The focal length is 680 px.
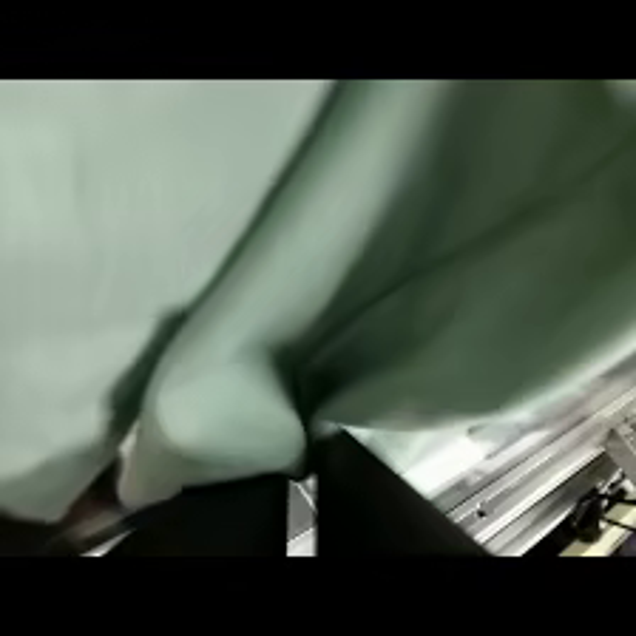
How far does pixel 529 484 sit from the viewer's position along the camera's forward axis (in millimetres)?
425

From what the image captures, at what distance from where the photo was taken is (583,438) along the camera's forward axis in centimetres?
45.8

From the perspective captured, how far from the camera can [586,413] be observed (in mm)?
452

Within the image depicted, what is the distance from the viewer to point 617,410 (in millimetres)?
481

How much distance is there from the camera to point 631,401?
49.2 cm
